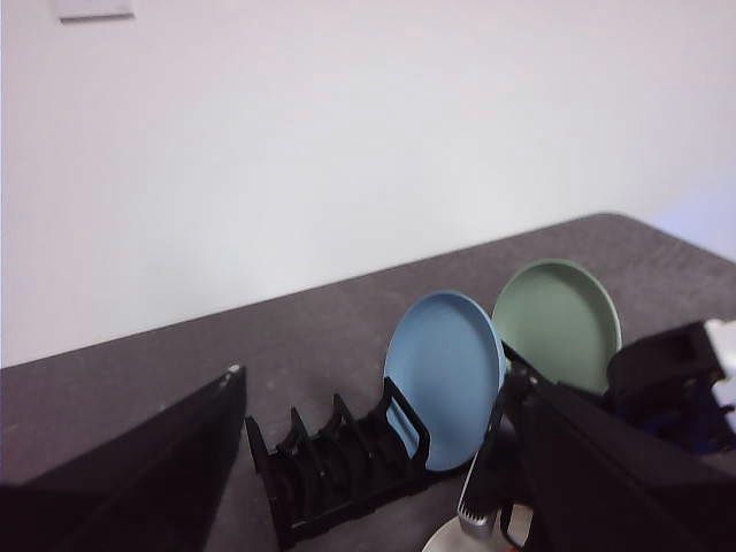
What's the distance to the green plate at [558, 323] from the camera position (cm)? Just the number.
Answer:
65.6
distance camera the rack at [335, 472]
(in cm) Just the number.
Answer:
58.7
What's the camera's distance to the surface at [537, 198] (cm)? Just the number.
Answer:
110.0
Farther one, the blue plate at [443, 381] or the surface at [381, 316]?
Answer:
surface at [381, 316]
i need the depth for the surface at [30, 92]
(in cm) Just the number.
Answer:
66.9
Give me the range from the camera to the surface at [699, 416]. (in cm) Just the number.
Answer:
28.8
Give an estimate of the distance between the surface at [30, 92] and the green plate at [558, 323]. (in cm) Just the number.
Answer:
73.3
